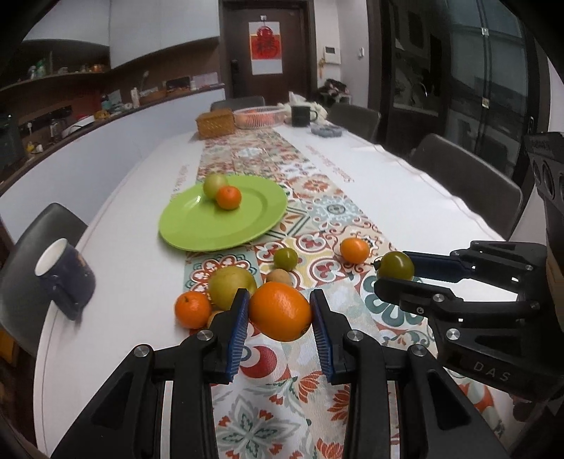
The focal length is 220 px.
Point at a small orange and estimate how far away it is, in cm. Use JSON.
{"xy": [279, 309], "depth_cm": 10.4}
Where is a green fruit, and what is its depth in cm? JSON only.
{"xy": [284, 257], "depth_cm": 25.3}
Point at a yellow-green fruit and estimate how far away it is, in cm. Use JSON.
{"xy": [224, 282], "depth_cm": 19.8}
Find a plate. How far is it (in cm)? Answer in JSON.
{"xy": [192, 224], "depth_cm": 34.2}
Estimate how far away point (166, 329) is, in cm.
20.5
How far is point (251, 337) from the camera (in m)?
0.201
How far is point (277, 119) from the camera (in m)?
0.903
